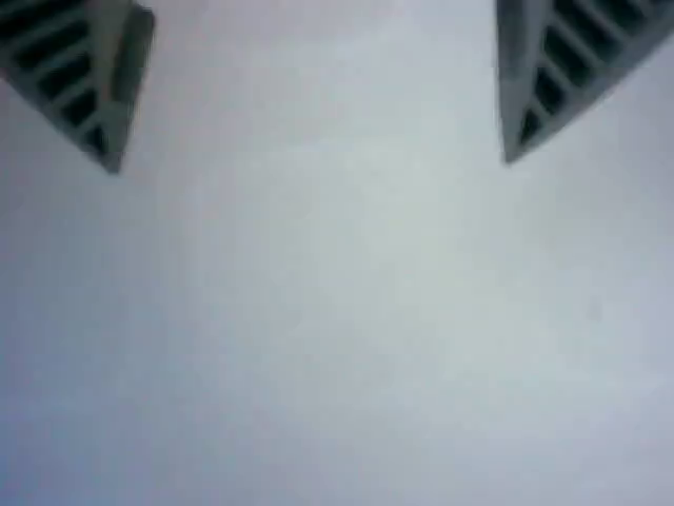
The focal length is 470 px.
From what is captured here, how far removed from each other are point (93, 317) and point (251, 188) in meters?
0.08

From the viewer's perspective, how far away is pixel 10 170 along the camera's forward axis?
0.671ft

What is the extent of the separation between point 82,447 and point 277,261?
10.2 centimetres

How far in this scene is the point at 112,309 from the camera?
194 millimetres

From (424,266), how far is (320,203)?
5.4 cm

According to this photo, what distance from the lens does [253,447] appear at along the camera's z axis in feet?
0.61

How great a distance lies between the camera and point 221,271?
20.2 centimetres

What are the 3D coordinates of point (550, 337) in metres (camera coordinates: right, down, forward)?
(0.092, 0.036, 0.206)

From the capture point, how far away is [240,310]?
0.20 meters

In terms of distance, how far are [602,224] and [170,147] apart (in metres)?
0.20

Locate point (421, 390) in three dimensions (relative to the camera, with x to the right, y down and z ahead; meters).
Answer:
(0.035, 0.056, 0.196)

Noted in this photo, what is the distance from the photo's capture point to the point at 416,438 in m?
0.19

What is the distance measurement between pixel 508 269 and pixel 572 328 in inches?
1.45

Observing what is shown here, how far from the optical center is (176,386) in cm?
18.9

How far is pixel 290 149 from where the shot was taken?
0.712ft

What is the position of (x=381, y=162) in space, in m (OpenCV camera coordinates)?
(0.021, -0.042, 0.220)

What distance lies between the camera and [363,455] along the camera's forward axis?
0.615 ft

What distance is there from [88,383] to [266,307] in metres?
0.07
